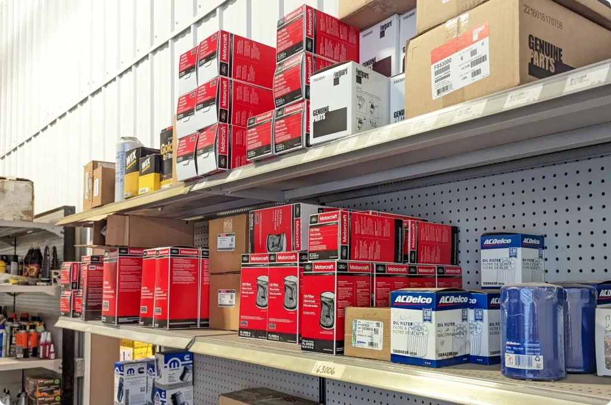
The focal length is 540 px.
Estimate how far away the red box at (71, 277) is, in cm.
310.2
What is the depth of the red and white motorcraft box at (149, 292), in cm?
236.3
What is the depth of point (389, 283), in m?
1.445
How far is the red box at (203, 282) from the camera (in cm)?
231.6
